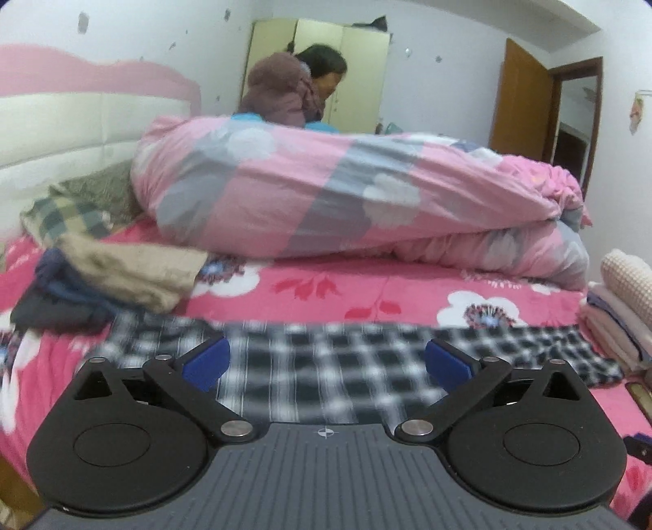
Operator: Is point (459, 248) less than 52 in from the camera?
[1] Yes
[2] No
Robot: [1]
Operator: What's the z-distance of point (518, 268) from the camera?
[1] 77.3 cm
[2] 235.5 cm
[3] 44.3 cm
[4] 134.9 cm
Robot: [1]
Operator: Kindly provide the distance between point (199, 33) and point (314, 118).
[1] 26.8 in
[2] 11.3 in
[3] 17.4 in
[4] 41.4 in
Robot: [4]
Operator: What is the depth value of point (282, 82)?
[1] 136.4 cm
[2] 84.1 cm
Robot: [2]
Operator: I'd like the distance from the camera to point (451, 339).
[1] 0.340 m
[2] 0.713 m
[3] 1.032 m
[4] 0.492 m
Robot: [4]
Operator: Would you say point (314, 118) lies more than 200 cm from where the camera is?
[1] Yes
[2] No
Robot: [2]
